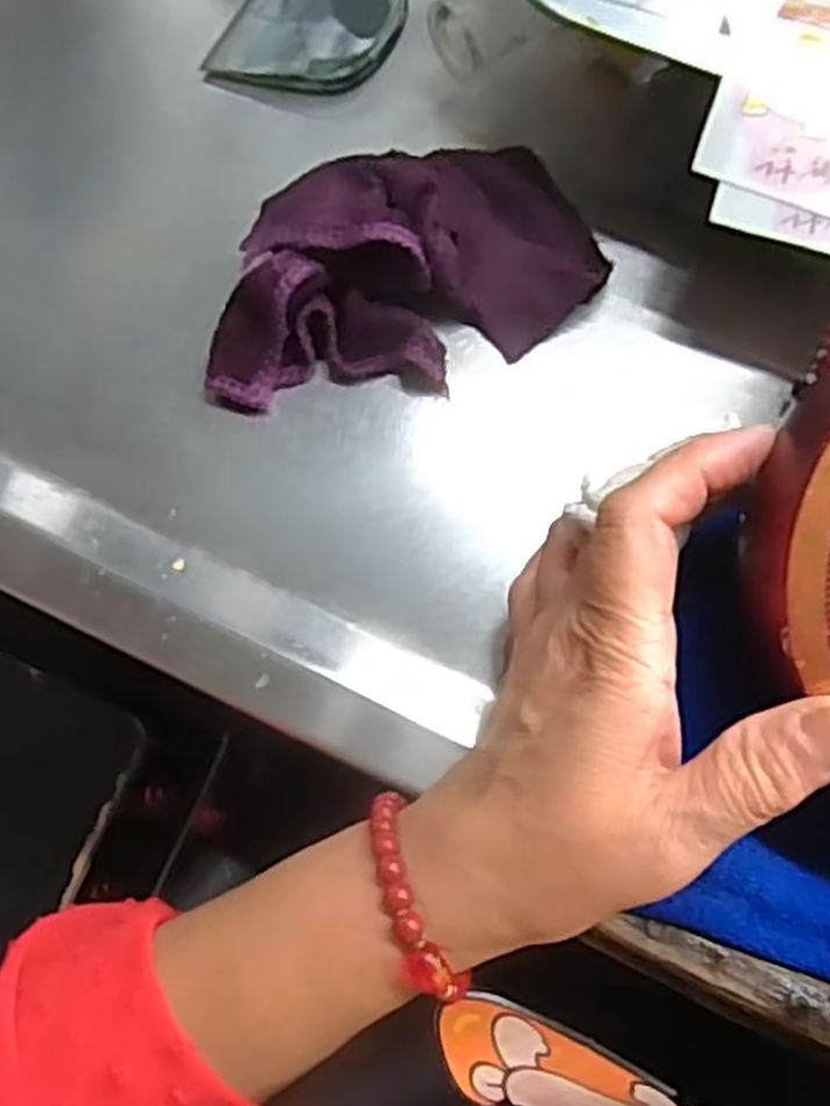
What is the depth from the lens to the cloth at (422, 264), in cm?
32.0
